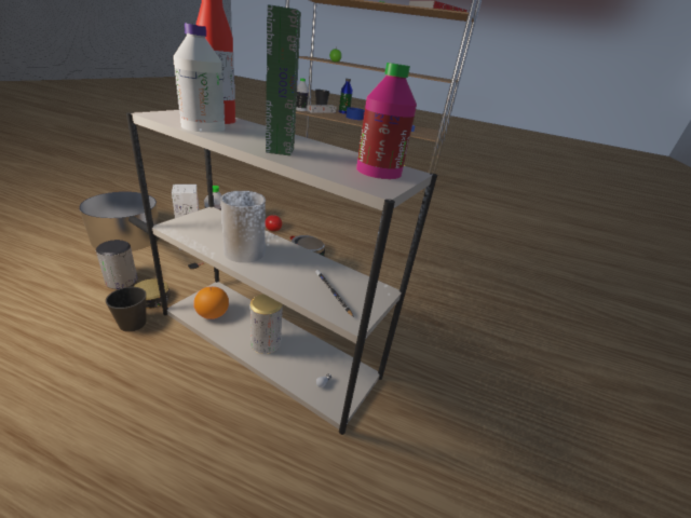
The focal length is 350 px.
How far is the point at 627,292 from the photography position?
4.032 ft

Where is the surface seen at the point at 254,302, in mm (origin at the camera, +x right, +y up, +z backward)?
(-188, -90, -720)

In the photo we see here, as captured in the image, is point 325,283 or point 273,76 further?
point 325,283

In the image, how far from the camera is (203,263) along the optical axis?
3.439 feet

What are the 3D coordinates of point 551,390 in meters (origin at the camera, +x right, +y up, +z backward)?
(0.473, -0.301, -0.802)

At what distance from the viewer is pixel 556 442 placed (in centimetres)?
68.8

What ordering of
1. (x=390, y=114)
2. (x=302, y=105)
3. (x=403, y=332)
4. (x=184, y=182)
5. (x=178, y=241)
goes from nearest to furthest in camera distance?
1. (x=390, y=114)
2. (x=178, y=241)
3. (x=403, y=332)
4. (x=184, y=182)
5. (x=302, y=105)

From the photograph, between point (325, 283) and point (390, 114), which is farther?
point (325, 283)

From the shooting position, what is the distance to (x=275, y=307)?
0.717m

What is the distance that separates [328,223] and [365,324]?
92.4cm

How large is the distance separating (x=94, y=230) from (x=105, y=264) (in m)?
0.215

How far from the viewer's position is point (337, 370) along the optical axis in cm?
75.2

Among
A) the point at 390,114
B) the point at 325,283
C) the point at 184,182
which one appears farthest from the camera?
the point at 184,182

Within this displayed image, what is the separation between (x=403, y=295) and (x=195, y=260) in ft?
2.300

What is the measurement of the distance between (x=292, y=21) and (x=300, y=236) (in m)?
0.778

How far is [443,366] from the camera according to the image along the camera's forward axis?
82.2cm

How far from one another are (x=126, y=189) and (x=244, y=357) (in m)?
1.078

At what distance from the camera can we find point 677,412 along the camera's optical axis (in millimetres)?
793

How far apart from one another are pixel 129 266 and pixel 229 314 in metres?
0.296

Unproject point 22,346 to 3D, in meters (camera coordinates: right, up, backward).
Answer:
(-0.666, -0.181, -0.718)

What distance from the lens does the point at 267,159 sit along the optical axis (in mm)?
490

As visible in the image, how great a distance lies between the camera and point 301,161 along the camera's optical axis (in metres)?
0.502
